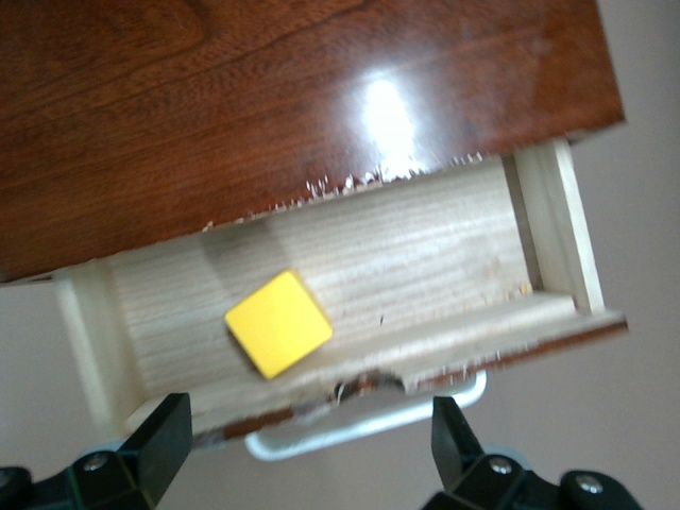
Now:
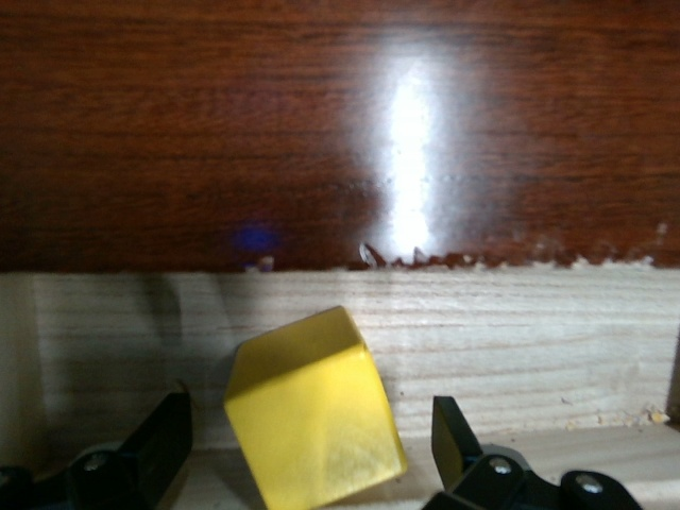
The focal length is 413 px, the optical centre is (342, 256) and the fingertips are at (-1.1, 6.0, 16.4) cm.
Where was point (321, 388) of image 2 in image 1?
[274, 298]
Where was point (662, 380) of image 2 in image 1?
[520, 263]
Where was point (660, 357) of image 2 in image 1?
[511, 247]
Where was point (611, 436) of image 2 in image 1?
[494, 309]
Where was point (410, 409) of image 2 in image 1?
[353, 320]
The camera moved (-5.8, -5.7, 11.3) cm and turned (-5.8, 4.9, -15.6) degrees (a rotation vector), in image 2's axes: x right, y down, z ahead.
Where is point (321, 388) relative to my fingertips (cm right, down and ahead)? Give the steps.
In image 1: (274, 298)
Lens distortion: small
Without the rotation = (274, 298) rotated by (5.8, -4.9, 15.6) degrees = (234, 232)
Parallax in y = 232 − 388 = -156 px
Pixels from centre = 232 − 256 = -24 px
Depth = (focal length × move down − pixels from centre × move ahead) / parallax = (413 × (-5.7) − (-24) × 11.3) / (-156) = (-2354.1 − (-271.2)) / (-156) = -2082.9 / (-156) = 13.4 cm
Right of the camera = (x − centre x) × depth / focal length = (321 − 342) × 13.4 / 413 = -0.7 cm
Down from the camera = (y − centre y) × depth / focal length = (388 − 256) × 13.4 / 413 = 4.3 cm
Offset = (right, down, depth) − fingertips = (-0.7, 4.3, 13.4) − (-1.1, 6.0, 16.4) = (0.4, -1.7, -3.0) cm
Between the fingers? no
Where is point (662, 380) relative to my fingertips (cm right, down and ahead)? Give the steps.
In image 1: (520, 263)
Lens distortion: small
Without the rotation = (520, 263) rotated by (5.8, -4.9, 15.6) degrees = (477, 263)
Parallax in x = 477 − 662 = -185 px
Pixels from centre = 477 − 342 = 135 px
Depth = (focal length × move right − pixels from centre × move ahead) / parallax = (413 × (-5.8) − 135 × 11.3) / (-185) = (-2395.4 − 1525.5) / (-185) = -3920.9 / (-185) = 21.2 cm
Right of the camera ≈ 16.6 cm
Down from the camera ≈ 6.5 cm
Offset = (right, down, depth) − fingertips = (16.6, 6.5, 21.2) − (-1.1, 6.0, 16.4) = (17.7, 0.5, 4.8) cm
Between the fingers? no
